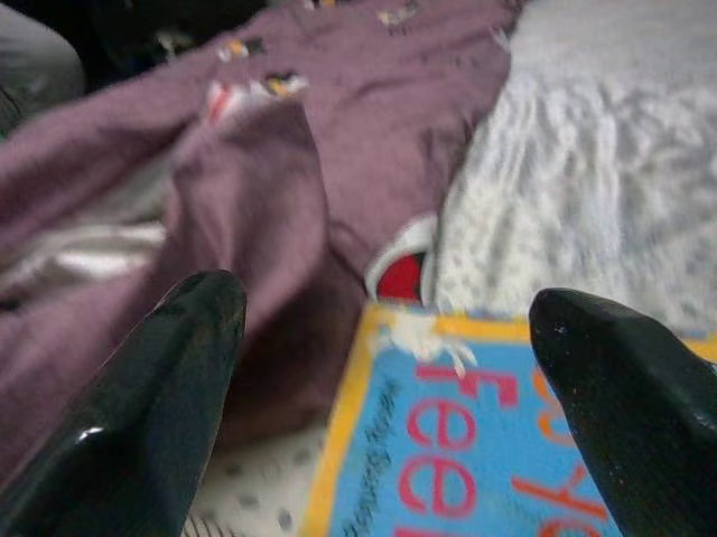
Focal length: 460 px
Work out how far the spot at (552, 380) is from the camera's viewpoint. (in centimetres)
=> Approx. 9.4 centimetres.
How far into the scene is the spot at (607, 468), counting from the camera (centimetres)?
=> Approx. 7.4 centimetres.
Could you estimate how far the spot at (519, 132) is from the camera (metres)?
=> Approx. 0.455 metres.
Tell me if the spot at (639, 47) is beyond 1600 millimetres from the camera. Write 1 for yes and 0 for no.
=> 0
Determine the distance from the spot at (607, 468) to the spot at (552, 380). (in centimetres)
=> Approx. 2.3 centimetres.
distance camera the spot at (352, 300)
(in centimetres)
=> Approx. 25.1 centimetres.
